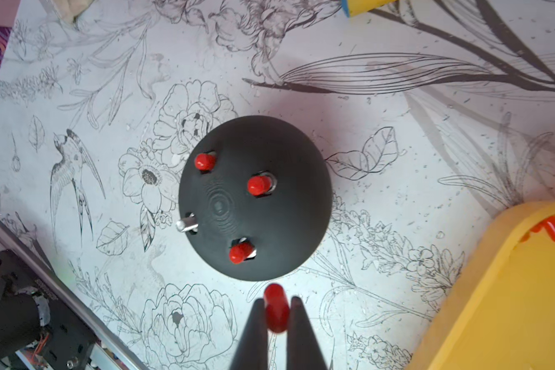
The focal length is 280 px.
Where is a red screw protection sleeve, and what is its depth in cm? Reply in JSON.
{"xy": [276, 308], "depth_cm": 9.1}
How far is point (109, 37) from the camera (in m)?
0.359
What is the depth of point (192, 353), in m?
0.312
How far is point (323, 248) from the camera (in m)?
0.269
